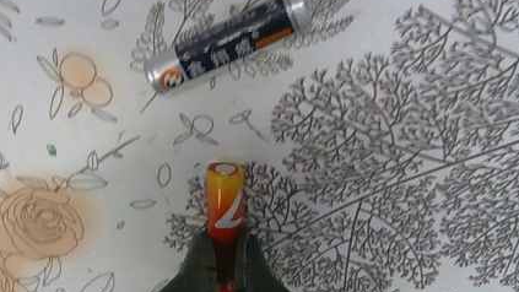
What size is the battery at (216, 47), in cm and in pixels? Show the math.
True size ≈ 4.2 cm
Edges: (149, 79), (306, 6)
Size in pixels = √((306 - 149)² + (79 - 6)²) = 173 px
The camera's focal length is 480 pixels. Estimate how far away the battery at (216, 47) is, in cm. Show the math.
Distance = focal length × true size / size in pixels = 480 × 4.2 / 173 = 11.7 cm
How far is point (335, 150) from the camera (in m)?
0.135
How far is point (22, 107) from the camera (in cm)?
13.6
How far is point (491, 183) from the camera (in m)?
0.137
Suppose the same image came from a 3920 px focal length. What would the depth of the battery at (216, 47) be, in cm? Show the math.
Distance = focal length × true size / size in pixels = 3920 × 4.2 / 173 = 95.2 cm
